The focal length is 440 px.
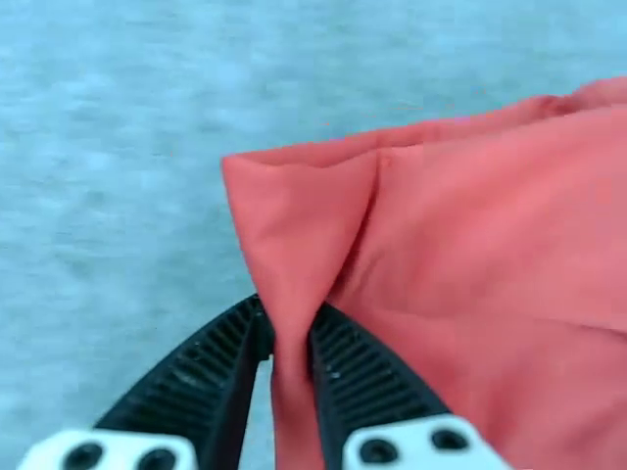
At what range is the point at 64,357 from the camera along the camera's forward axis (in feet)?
0.72

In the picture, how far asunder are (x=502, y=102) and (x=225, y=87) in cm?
19.8

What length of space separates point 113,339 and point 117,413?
158 mm

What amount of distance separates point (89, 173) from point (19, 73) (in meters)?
0.06

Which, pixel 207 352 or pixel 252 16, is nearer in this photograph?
pixel 207 352

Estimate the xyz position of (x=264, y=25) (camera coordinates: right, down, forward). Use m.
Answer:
(-0.023, -0.122, 0.266)

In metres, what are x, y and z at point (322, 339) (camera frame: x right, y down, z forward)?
(0.005, 0.027, 0.110)

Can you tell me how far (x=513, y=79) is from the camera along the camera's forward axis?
12.77 inches

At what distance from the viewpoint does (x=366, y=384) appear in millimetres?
90

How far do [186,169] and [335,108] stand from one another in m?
0.10

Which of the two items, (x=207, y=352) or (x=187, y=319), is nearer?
(x=207, y=352)

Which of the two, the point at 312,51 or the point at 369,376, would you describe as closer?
the point at 369,376

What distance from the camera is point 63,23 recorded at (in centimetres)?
23.1

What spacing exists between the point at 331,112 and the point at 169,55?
0.322ft

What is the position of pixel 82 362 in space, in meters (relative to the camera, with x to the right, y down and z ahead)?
(-0.108, 0.065, 0.221)

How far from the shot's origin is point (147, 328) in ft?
0.76

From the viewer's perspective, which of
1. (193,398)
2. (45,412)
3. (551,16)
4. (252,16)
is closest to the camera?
(193,398)

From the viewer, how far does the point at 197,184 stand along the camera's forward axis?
245mm

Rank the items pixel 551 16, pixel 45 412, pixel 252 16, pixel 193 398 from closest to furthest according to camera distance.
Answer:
pixel 193 398
pixel 45 412
pixel 252 16
pixel 551 16

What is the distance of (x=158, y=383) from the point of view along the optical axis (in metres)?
0.09

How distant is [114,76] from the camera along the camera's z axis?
23.7 cm

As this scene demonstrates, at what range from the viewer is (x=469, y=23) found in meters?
0.31
